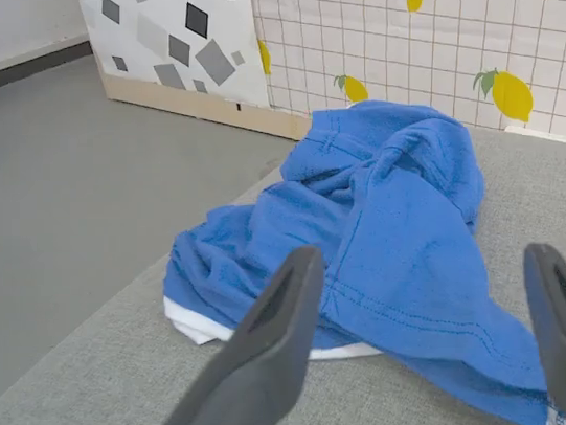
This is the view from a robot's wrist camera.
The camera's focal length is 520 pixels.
What's the depth of point (180, 45) in this frame?
a: 10 inches b: 30 inches c: 17 inches d: 52 inches
Answer: d: 52 inches
Along the optical axis, what's the offset from the garment at (384, 235) to point (313, 104)?
a: 23 inches b: 36 inches
Answer: b: 36 inches
Depth of point (280, 294) from the viewer?
a: 4 inches b: 8 inches
Answer: a: 4 inches
For my depth test, please say which of point (214, 179) and point (415, 41) is the farther object.
a: point (415, 41) b: point (214, 179)
Answer: b: point (214, 179)
Looking at this photo, would you say point (116, 154) is nearer to the camera than point (327, 57)?
a: No b: Yes
Answer: a: No
